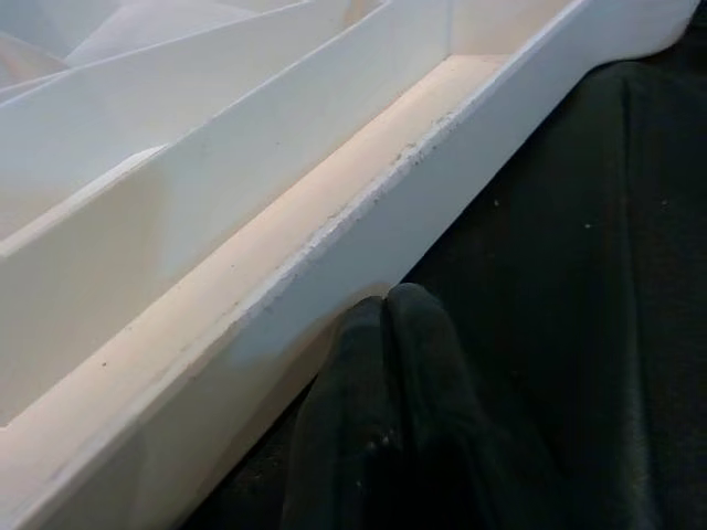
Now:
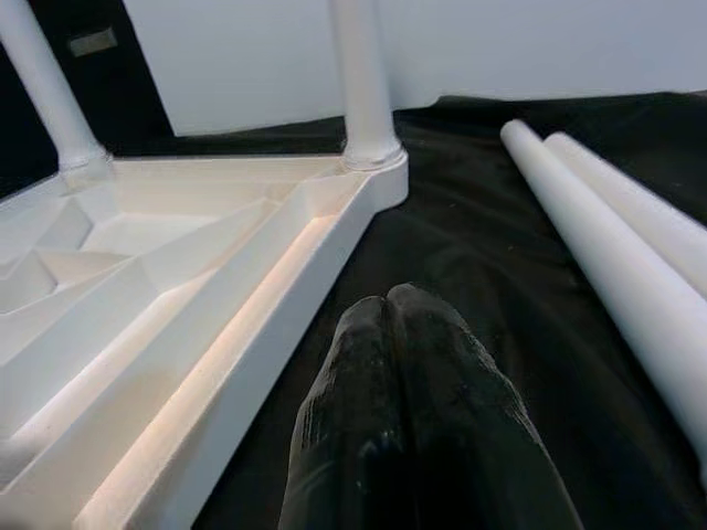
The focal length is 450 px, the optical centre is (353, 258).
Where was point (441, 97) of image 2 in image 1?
out of view
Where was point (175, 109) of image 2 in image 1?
out of view
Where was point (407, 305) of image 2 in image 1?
on the gripper
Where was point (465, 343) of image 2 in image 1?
on the gripper
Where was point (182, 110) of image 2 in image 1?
out of view
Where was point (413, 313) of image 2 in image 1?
on the gripper
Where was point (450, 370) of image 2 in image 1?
on the gripper
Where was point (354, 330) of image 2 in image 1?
on the gripper
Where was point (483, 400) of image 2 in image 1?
on the gripper
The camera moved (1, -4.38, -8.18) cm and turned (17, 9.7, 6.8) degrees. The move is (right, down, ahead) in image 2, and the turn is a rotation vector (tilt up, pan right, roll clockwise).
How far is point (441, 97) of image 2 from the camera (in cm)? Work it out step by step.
Match in image 1: out of view, so can't triangulate
Depth: about 55.5 cm
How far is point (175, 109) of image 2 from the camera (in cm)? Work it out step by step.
Match in image 1: out of view, so can't triangulate
Depth: about 66.8 cm
